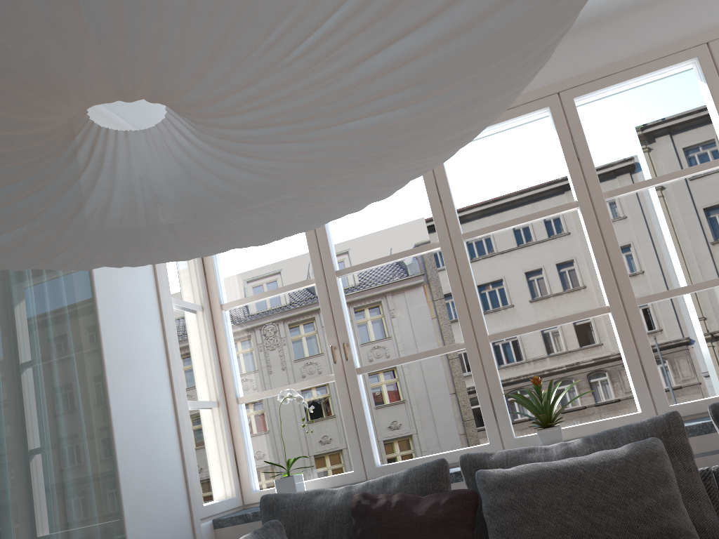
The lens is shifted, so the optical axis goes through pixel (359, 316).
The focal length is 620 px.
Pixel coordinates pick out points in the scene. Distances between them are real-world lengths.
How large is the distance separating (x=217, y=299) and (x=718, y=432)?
2474 millimetres

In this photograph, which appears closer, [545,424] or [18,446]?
[18,446]

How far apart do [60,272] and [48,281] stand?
0.28ft

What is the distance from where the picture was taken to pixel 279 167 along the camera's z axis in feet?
3.24

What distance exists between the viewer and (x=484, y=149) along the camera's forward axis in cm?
2762

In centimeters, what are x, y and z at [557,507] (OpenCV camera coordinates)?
(65, 63, 206)

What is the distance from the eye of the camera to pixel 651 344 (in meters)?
51.3

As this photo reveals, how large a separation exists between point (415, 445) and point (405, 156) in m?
59.5

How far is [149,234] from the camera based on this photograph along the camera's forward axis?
1.13 meters

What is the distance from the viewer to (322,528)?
241 centimetres

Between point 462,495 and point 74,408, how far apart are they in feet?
4.76

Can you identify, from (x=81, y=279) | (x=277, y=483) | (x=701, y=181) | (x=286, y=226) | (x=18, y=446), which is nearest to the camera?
(x=286, y=226)

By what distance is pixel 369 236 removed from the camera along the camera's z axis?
62.2 m

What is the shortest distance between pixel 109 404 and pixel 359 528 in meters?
1.10

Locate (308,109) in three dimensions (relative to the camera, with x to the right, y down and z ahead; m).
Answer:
(-0.07, -0.28, 0.84)

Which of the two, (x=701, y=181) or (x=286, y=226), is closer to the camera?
(x=286, y=226)

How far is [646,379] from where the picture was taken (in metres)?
2.79

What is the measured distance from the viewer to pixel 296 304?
2533 inches

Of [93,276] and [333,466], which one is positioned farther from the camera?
[333,466]

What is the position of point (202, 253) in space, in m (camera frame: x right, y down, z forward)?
(-0.34, -0.14, 1.34)

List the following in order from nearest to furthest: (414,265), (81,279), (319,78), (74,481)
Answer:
(319,78) < (74,481) < (81,279) < (414,265)

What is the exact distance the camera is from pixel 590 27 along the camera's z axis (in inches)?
121

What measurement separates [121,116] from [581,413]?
182 ft
